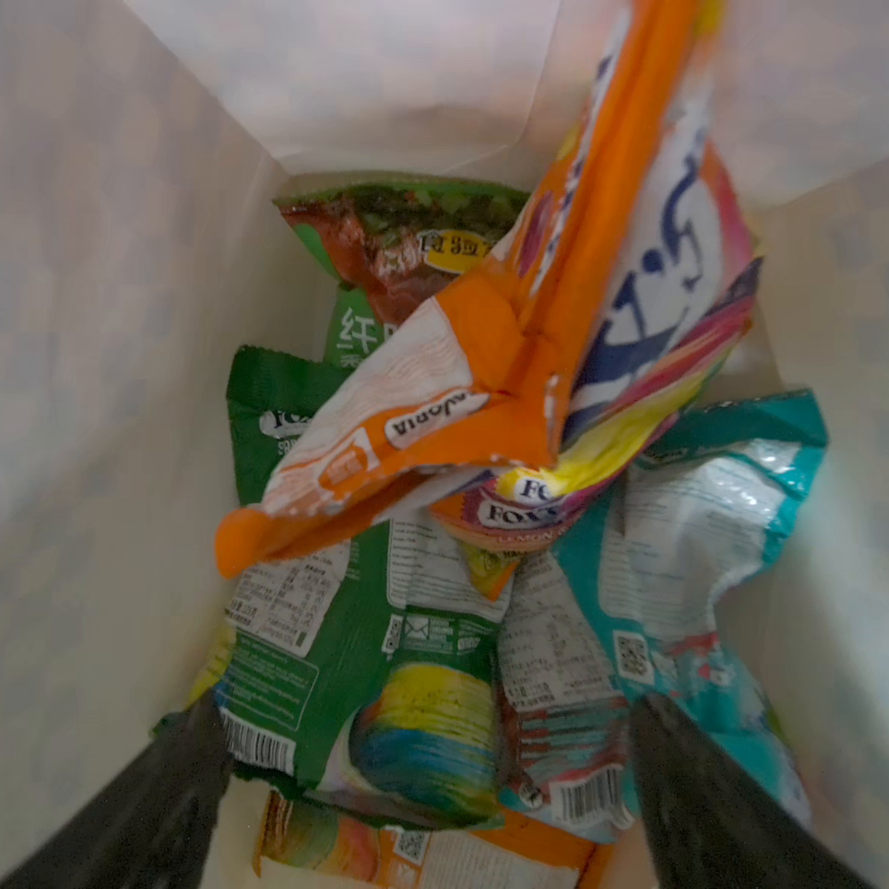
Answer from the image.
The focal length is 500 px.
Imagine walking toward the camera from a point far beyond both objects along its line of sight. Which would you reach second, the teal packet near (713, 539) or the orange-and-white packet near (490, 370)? The orange-and-white packet.
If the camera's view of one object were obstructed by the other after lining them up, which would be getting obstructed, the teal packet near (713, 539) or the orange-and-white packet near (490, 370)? The teal packet.
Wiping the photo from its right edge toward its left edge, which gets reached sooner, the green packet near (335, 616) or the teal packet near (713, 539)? The teal packet.
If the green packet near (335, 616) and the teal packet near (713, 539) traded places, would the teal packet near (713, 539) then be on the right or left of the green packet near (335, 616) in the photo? Left.
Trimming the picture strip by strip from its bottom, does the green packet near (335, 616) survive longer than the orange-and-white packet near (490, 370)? No.
